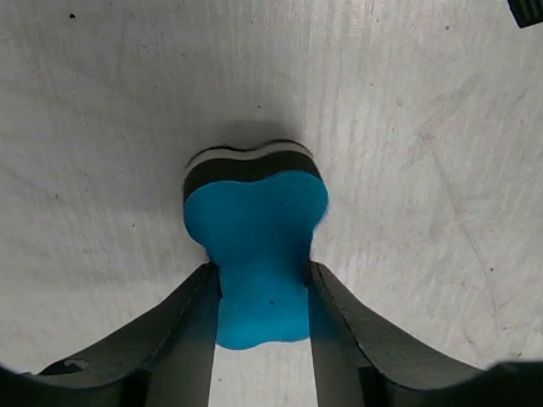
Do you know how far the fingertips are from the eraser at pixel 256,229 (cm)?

2.1

